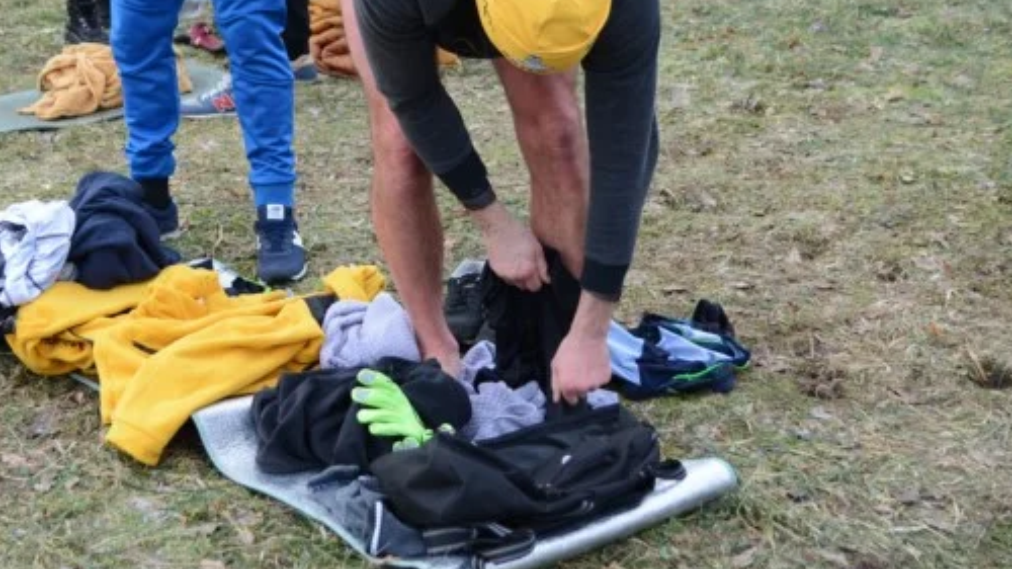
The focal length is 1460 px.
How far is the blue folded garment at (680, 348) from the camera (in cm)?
338.1
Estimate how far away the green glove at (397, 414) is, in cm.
300.2
